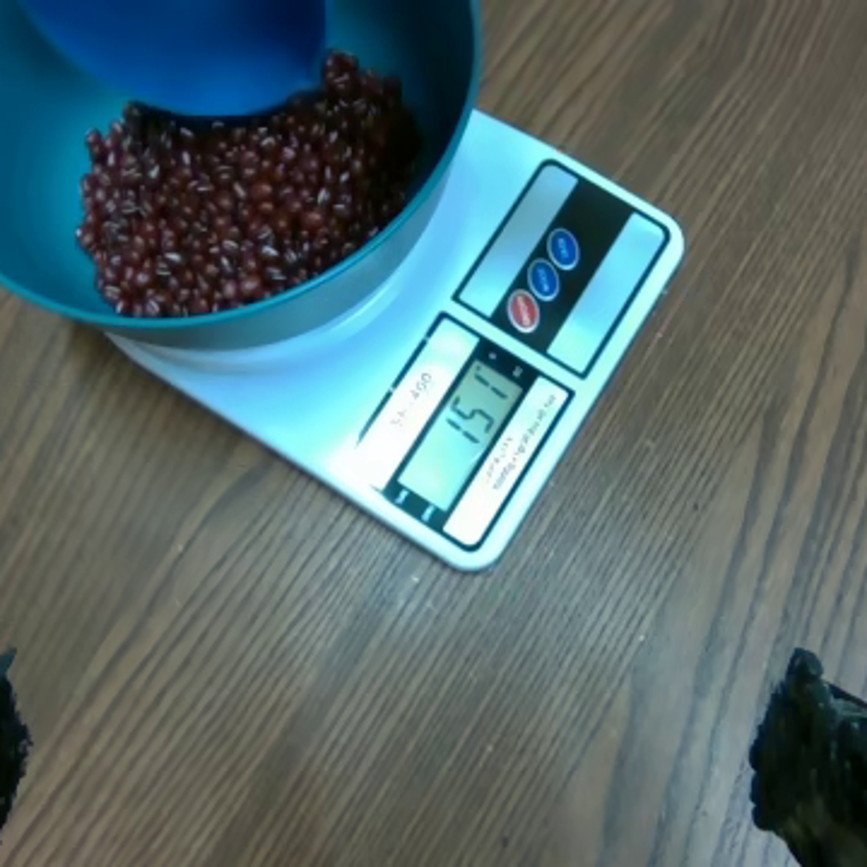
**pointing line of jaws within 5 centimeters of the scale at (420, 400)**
Yep

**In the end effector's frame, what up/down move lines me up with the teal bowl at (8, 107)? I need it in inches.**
2.2 inches up

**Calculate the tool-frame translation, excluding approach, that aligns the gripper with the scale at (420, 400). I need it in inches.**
0.2 inches to the right / 1.5 inches down

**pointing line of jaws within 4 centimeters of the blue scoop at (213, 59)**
Nope

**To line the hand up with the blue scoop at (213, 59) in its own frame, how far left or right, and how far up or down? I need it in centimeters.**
5.9 centimeters to the left / 7.1 centimeters up

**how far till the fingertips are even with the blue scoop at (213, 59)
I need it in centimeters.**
19.9 centimeters

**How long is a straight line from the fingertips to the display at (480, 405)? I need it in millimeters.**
188 millimeters

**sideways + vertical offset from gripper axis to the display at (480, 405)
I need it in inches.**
1.1 inches to the right / 1.6 inches down

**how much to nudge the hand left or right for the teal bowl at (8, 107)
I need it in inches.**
5.2 inches to the left

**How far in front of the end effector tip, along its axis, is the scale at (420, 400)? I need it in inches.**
7.2 inches

